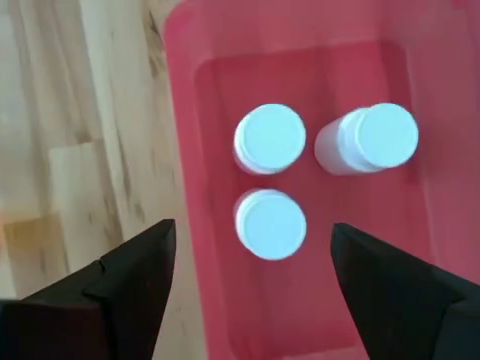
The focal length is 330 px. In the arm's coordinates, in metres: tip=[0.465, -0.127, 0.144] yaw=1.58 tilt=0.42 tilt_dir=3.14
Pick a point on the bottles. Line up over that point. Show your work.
Bottles: at (269, 138)
Where the gripper would land: (247, 227)
Gap right in the picture ≈ 0.011 m
Gap up in the picture ≈ 0.048 m
Picture right, in the arm's axes = (cos(yaw), sin(yaw)) = (cos(1.58), sin(1.58)) = (-0.009, 1.000)
Picture up, in the arm's axes = (-sin(yaw), cos(yaw)) = (-1.000, -0.009)
Move = gap right × picture right + gap up × picture up = 0.011 × (-0.009, 1.000) + 0.048 × (-1.000, -0.009) = (-0.048, 0.011) m
Target = tip + move = (0.465, -0.127) + (-0.048, 0.011) = (0.417, -0.116) m
Distance to move = √((-0.048)² + 0.011²) = 0.049 m
Lined up before moving (within 0.02 m)? 0.049 ≥ 0.02, so no
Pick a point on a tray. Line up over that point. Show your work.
Tray: at (447, 200)
Where the gripper would land: (247, 227)
Gap right in the picture ≈ 0.149 m
Gap up in the picture ≈ 0.015 m
Picture right, in the arm's axes = (cos(yaw), sin(yaw)) = (cos(1.58), sin(1.58)) = (-0.009, 1.000)
Picture up, in the arm's axes = (-sin(yaw), cos(yaw)) = (-1.000, -0.009)
Move = gap right × picture right + gap up × picture up = 0.149 × (-0.009, 1.000) + 0.015 × (-1.000, -0.009) = (-0.016, 0.149) m
Target = tip + move = (0.465, -0.127) + (-0.016, 0.149) = (0.449, 0.022) m
Distance to move = √((-0.016)² + 0.149²) = 0.150 m
Lined up before moving (within 0.02 m)? 0.150 ≥ 0.02, so no
